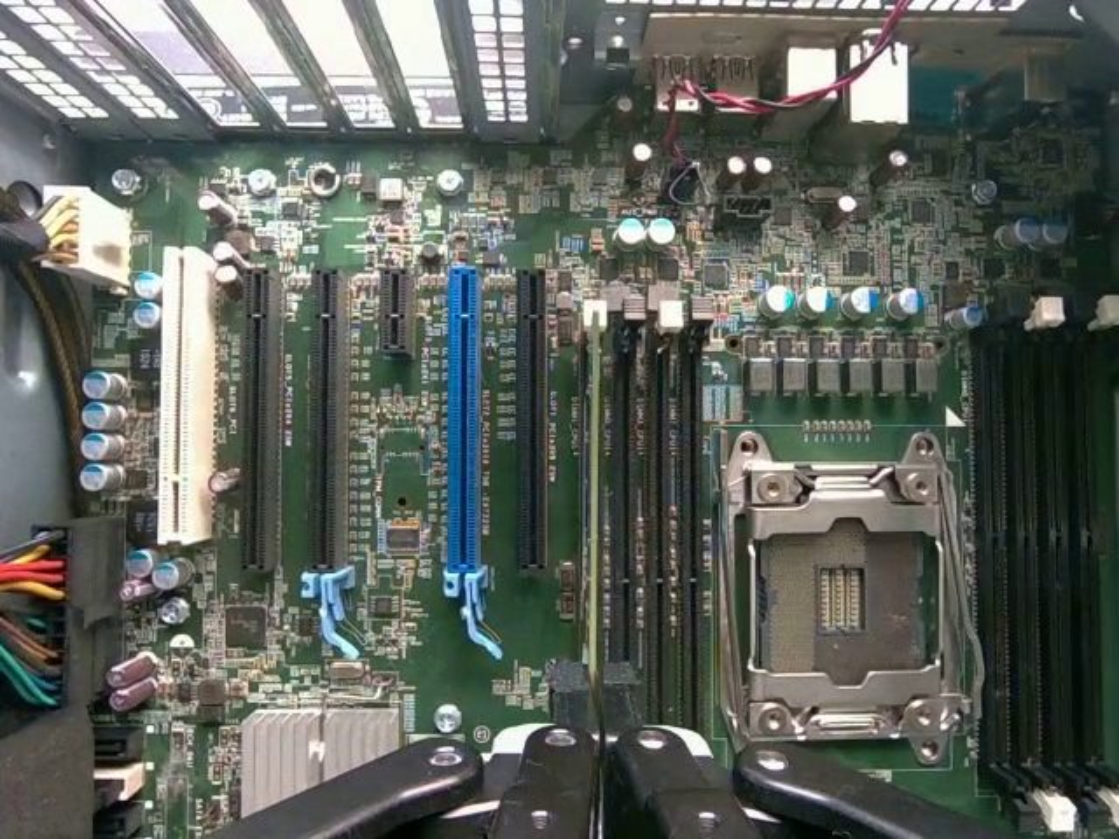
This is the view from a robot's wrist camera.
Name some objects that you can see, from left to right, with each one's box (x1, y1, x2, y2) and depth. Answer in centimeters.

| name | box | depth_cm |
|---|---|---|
| multicolored wire bundle | [33, 196, 79, 264] | 18.6 |
| white power connector | [44, 185, 131, 292] | 20.1 |
| green computer motherboard | [98, 124, 1107, 839] | 21.4 |
| white expansion slot | [157, 246, 217, 545] | 20.2 |
| black expansion slot | [240, 269, 285, 572] | 20.4 |
| black expansion slot | [308, 271, 350, 568] | 20.9 |
| black expansion slot | [378, 267, 416, 358] | 21.0 |
| blue expansion slot | [444, 266, 502, 659] | 20.3 |
| black expansion slot | [516, 271, 549, 572] | 21.3 |
| black memory slot | [608, 315, 636, 662] | 21.3 |
| black expansion slot | [643, 325, 684, 724] | 21.2 |
| black memory slot | [677, 325, 705, 731] | 20.9 |
| black memory slot | [970, 334, 1011, 766] | 22.0 |
| black memory slot | [1004, 341, 1044, 766] | 21.9 |
| black memory slot | [1025, 334, 1077, 766] | 22.0 |

